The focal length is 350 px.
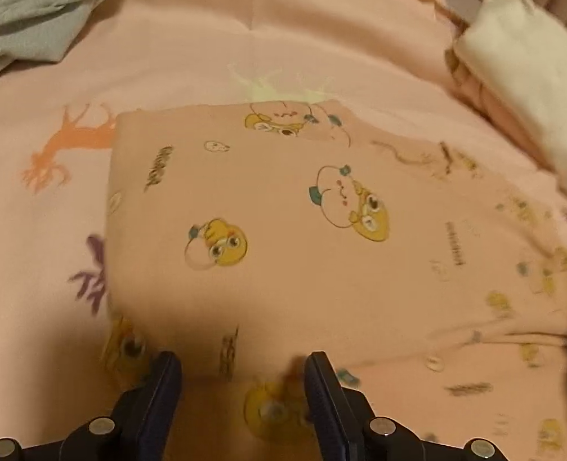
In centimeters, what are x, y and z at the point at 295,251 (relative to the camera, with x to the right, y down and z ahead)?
(0.5, 0.9, 14.2)

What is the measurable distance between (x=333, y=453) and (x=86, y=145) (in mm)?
163

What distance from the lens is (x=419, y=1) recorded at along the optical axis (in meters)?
0.32

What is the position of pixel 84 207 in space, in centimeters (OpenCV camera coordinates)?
(-8.2, -1.1, 12.5)

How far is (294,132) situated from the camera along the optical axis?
19.2 centimetres

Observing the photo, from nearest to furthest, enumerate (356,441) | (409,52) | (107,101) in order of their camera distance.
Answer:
(356,441) → (107,101) → (409,52)

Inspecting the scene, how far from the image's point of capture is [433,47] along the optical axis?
310 millimetres

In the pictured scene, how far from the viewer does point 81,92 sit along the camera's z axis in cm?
16.9

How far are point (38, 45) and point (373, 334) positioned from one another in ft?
0.87

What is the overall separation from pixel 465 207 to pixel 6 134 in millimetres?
281

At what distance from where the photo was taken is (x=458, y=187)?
221mm

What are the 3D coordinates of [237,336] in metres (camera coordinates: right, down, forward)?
(-0.016, 0.037, 0.116)

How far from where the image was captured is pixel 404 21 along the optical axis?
0.30m

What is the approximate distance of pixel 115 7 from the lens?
239 mm

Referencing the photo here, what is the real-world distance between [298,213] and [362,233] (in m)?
0.03

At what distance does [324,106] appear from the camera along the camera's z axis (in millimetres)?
221

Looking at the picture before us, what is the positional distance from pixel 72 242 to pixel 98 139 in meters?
0.06

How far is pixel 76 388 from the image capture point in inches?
3.40

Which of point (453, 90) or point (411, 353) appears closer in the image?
point (411, 353)

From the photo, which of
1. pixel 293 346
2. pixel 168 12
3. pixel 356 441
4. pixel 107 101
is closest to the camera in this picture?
pixel 356 441

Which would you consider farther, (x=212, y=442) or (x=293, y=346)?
(x=293, y=346)

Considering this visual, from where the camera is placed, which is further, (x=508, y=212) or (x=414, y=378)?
(x=508, y=212)

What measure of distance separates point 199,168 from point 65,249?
6.8 centimetres
